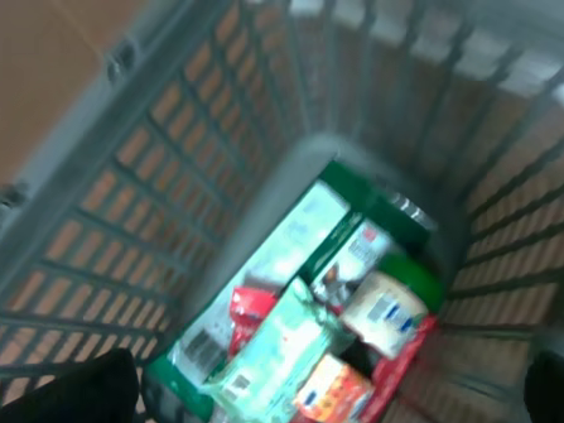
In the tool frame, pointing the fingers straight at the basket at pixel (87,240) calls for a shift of 16cm left and 5cm down.
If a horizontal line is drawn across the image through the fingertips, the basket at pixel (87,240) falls above it.
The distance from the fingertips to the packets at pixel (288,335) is 29cm.
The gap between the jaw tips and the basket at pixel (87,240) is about 23cm.
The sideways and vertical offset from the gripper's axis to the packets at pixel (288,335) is 4cm left and 18cm down.
